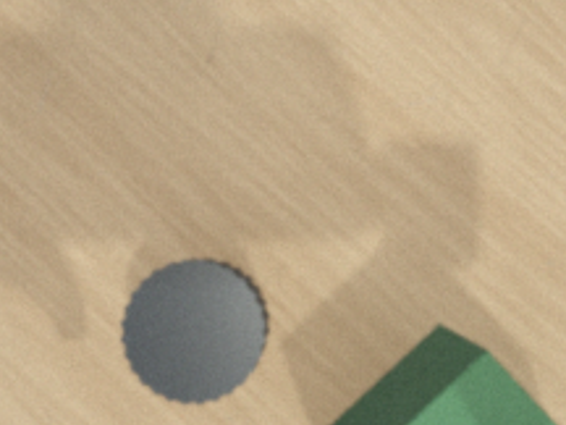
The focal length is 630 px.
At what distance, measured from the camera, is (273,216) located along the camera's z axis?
0.709 feet

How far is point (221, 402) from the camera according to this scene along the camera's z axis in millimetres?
213

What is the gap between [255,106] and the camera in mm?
219

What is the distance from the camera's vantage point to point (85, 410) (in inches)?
8.46

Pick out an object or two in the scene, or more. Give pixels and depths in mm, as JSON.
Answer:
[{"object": "cap", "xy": [195, 331], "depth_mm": 192}]

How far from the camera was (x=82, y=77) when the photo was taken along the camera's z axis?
22.2cm

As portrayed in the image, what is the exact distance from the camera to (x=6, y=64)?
0.223m

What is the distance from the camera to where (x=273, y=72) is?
21.9cm
